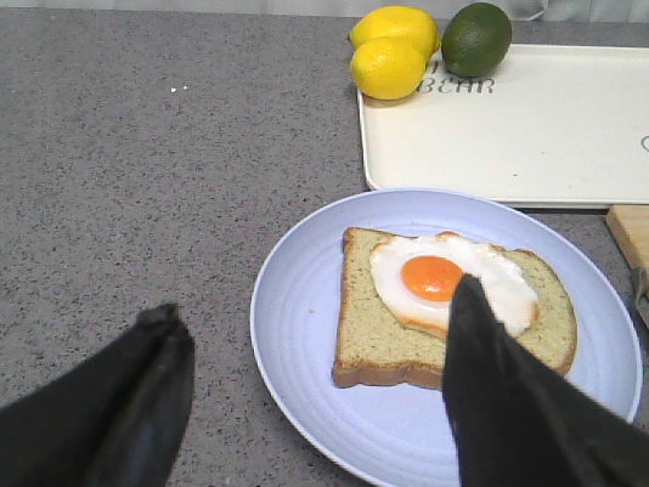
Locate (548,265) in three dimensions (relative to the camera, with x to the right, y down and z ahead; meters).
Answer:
(0.146, 0.014, 0.390)

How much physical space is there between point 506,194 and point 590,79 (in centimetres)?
23.4

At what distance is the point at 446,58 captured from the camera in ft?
1.953

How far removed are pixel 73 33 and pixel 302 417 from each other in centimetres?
54.5

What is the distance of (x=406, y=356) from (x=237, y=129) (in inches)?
11.35

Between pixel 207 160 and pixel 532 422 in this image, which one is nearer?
pixel 532 422

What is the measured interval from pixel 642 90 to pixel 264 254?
1.447 feet

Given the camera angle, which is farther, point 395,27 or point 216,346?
point 395,27

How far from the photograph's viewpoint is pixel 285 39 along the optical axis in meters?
0.668

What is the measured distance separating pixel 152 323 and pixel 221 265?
1.054 ft

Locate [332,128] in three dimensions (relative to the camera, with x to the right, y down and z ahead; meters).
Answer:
(0.007, -0.106, 0.542)

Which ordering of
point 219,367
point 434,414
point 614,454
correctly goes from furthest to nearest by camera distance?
point 219,367 → point 434,414 → point 614,454

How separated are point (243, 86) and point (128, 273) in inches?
10.21

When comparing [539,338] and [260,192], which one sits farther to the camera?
[260,192]

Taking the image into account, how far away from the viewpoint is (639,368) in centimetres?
32.6

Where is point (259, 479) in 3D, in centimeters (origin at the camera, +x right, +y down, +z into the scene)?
(-3.3, 12.0, 31.2)

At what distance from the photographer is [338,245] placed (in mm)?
413

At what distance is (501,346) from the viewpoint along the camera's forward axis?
0.097 metres

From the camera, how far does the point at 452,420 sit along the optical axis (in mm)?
117

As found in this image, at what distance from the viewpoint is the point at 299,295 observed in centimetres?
38.5

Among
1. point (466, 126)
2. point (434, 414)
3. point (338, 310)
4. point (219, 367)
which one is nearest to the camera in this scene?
point (434, 414)

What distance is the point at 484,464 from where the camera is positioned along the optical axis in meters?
0.100

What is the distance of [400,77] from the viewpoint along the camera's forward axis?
1.777 feet
